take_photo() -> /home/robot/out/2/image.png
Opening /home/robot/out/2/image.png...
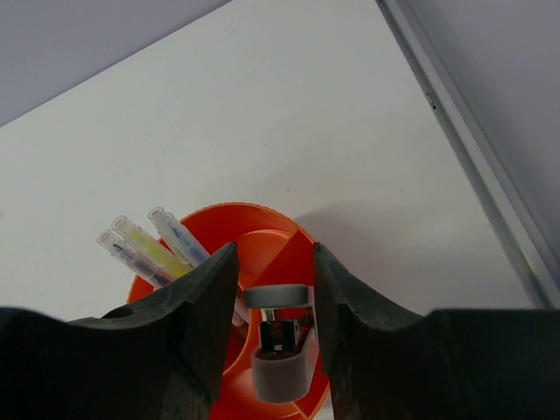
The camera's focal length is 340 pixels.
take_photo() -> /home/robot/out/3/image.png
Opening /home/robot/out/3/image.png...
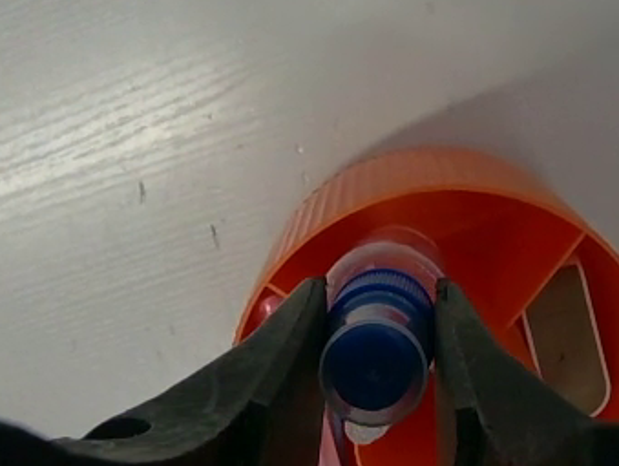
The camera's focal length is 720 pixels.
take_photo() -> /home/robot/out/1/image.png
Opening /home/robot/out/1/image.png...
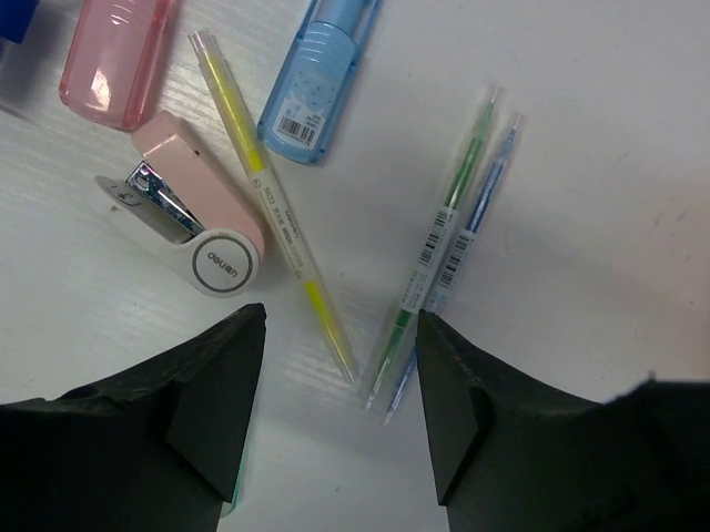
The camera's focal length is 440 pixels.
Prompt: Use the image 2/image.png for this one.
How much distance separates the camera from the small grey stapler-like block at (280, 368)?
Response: 13.3 cm.

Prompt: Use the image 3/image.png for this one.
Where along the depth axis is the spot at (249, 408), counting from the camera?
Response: 8.5 cm.

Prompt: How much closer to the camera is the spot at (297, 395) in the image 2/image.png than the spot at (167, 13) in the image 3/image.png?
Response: 16.9 cm.

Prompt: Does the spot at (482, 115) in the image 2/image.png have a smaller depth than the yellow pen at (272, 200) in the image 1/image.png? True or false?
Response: False.

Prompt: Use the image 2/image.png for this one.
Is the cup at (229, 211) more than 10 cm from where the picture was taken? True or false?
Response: True.

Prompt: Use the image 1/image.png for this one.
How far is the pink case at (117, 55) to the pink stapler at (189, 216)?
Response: 5.9 cm.

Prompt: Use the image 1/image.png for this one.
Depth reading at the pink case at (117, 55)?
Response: 14.8 cm.

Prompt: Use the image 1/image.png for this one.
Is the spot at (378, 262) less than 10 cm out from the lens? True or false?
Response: False.

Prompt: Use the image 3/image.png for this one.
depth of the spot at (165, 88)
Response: 31.0 cm.

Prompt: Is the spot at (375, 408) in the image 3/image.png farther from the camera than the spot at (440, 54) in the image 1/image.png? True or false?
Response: False.

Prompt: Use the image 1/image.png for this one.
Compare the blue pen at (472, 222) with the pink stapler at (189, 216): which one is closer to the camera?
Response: The pink stapler.

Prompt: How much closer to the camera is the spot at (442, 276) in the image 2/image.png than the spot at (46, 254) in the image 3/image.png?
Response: 7.7 cm.

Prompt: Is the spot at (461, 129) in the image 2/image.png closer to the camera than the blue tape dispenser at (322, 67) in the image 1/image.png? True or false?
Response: False.

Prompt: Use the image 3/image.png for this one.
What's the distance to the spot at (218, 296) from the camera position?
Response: 33.7 cm.

